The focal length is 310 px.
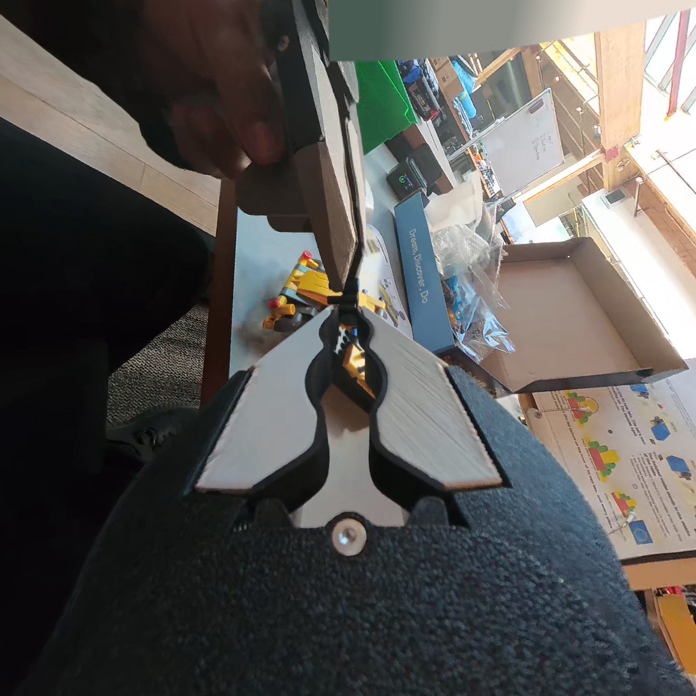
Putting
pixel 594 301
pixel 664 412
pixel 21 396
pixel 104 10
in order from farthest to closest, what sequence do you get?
pixel 594 301 → pixel 664 412 → pixel 21 396 → pixel 104 10

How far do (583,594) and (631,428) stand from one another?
66.5cm

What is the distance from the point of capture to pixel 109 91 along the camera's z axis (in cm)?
17.0

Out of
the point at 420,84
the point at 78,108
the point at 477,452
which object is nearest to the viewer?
the point at 477,452

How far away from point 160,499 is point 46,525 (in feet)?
0.747

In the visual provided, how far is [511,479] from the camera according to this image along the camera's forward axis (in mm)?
65

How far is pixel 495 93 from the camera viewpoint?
4.627m

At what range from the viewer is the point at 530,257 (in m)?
0.669

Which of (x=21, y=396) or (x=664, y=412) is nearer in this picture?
(x=21, y=396)

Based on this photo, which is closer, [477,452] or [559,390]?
[477,452]

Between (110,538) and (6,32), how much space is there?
1.438 m

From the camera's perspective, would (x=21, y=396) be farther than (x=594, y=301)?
No

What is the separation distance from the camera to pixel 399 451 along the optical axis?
0.234 ft

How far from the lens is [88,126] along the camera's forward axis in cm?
89.0

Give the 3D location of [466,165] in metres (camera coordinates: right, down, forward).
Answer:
(1.517, -2.345, 3.834)

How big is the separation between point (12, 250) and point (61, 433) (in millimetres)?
143

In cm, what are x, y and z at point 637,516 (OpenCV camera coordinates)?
(46.0, 26.5, 48.8)

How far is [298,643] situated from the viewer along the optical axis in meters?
0.042

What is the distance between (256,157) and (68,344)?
247mm

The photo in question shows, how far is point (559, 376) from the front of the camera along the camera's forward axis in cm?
53.5

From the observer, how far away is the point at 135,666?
4.0cm

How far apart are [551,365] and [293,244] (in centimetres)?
50.7

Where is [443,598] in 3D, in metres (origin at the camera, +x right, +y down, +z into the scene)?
(0.014, 0.036, 0.046)
